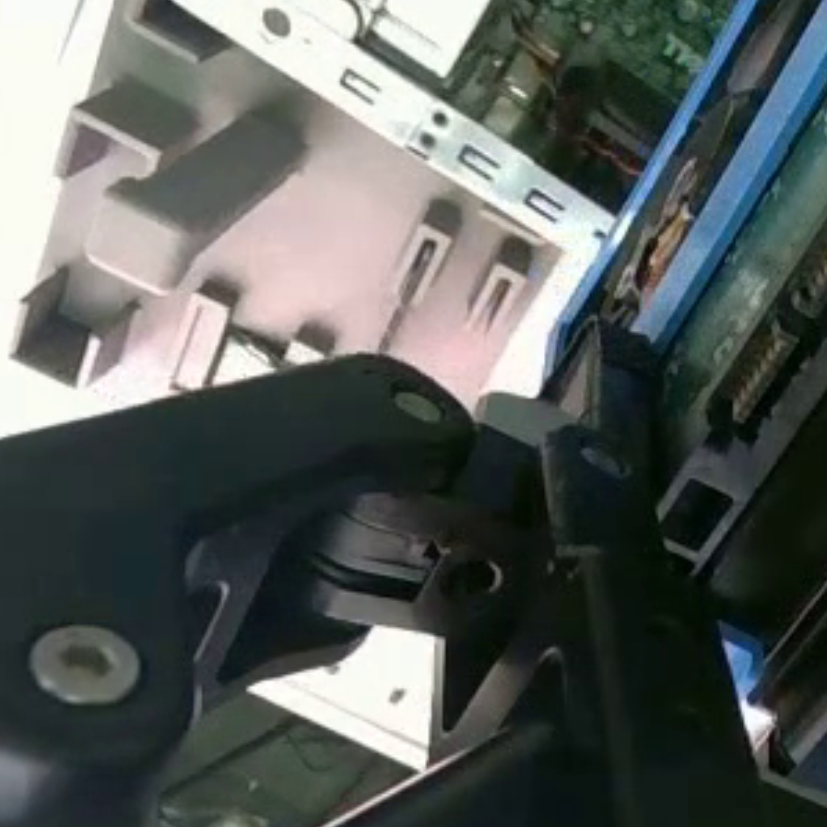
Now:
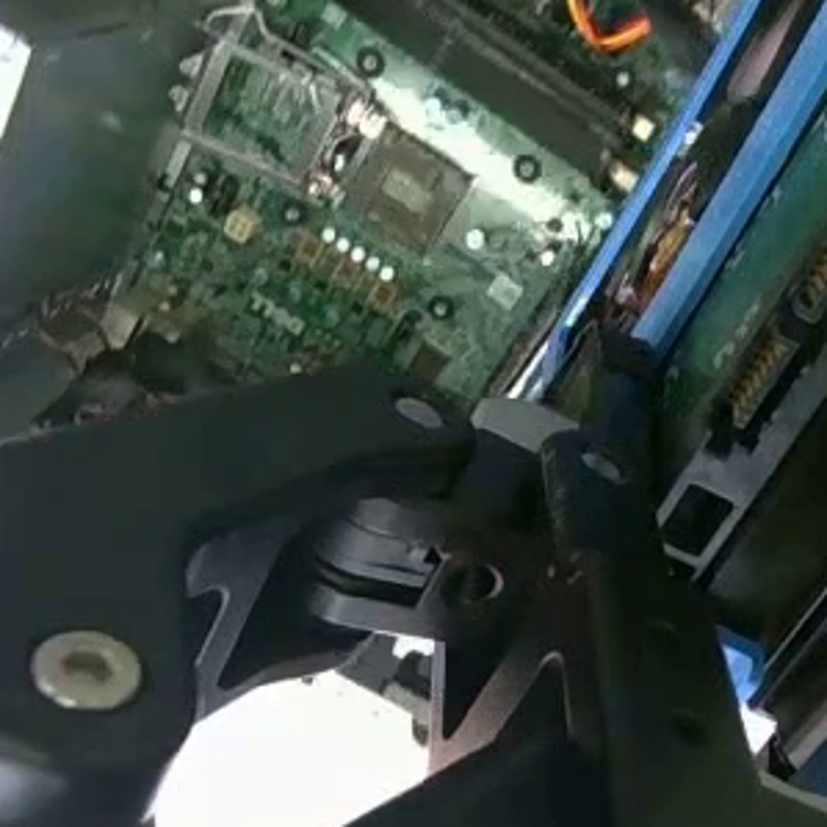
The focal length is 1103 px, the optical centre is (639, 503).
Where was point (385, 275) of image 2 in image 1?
out of view
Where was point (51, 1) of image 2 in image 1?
out of view
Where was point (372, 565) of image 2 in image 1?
moved
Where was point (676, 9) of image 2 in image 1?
out of view
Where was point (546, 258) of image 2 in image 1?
out of view
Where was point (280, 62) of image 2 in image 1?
out of view
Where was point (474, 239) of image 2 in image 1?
out of view
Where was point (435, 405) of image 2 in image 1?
on the gripper
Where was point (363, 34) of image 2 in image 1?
out of view
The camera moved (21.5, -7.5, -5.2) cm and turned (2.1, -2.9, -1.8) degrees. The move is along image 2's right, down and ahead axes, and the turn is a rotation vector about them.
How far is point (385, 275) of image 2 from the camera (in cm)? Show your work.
Match in image 1: out of view, so can't triangulate
Depth ≈ 48.0 cm
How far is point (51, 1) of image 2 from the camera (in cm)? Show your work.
Match in image 1: out of view, so can't triangulate
Depth ≈ 34.3 cm
